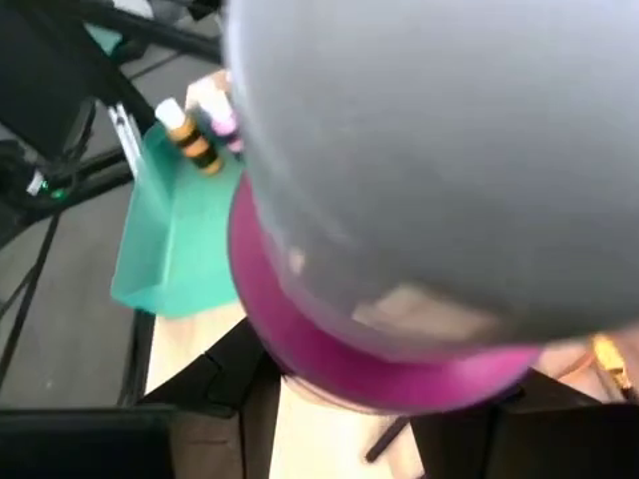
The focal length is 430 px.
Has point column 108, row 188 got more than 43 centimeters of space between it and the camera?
yes

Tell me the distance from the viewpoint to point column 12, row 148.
61.3 centimeters

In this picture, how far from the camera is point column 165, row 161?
55.6 centimeters

